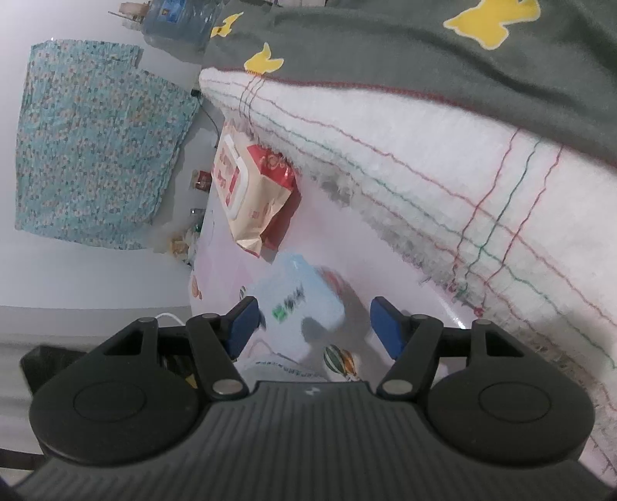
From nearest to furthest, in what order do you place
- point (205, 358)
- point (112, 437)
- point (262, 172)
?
point (112, 437) < point (205, 358) < point (262, 172)

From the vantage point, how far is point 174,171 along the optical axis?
5.310ft

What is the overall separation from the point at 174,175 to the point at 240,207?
1.578 m

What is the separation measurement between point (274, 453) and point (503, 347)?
7.2cm

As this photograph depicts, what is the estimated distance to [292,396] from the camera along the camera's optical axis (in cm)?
5.4

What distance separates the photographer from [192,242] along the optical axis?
71.49 inches

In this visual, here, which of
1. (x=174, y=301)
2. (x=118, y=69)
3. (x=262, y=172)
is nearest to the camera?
(x=262, y=172)

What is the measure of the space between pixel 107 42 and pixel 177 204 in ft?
4.107

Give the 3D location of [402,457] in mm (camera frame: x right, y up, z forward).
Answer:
(15, -37, 37)

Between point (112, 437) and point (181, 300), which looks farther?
point (181, 300)

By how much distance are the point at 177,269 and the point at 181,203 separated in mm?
518

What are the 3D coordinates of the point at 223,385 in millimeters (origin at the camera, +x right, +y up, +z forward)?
(-20, -32, 56)

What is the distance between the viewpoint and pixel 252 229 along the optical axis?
333mm

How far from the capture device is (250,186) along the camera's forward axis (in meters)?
0.308

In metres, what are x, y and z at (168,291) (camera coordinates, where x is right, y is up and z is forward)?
(-1.024, -0.350, 1.834)

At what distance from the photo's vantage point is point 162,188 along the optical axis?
163.7 cm

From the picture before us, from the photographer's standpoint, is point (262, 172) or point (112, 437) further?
point (262, 172)

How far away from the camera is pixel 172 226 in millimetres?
1825

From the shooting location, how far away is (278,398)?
2.12 inches

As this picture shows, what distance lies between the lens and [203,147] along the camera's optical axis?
1621 millimetres

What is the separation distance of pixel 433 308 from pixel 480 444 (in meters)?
0.137

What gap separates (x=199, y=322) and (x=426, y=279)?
13.8 cm

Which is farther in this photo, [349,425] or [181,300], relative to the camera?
[181,300]
